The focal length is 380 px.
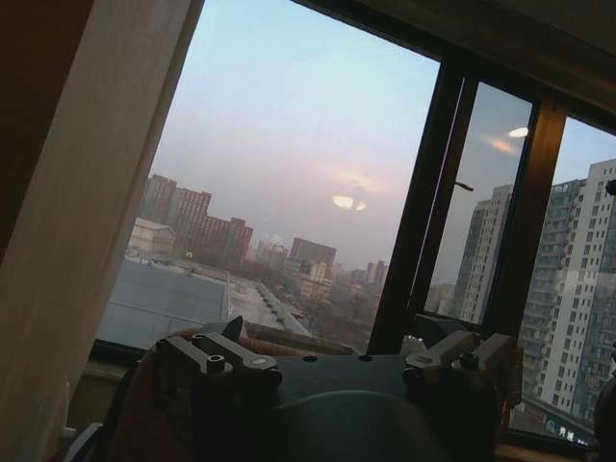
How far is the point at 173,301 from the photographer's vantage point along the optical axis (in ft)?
4.36

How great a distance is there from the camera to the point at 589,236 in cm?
169.8

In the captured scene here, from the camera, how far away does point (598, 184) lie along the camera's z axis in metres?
1.75

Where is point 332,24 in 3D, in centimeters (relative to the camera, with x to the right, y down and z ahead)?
(8.8, -83.2, 148.3)

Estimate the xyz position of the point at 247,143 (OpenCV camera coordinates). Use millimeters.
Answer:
(-225, -342, 1394)

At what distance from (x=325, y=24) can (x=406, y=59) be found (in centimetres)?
35.4

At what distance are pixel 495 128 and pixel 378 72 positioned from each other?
0.59 metres

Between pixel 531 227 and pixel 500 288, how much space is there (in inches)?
12.46

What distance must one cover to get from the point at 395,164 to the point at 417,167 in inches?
4.05

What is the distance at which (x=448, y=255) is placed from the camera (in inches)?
62.12

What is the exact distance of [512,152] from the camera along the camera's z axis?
1.70 meters

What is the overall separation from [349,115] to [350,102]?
0.05m

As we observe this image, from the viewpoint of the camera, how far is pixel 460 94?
1615mm

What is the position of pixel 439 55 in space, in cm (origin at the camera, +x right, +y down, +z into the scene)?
(54.0, -76.2, 158.7)

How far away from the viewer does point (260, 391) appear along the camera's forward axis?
0.400 ft

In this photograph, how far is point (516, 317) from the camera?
165.3 centimetres

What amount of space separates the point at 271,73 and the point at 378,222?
690 mm

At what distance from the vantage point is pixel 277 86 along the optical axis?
1.41m
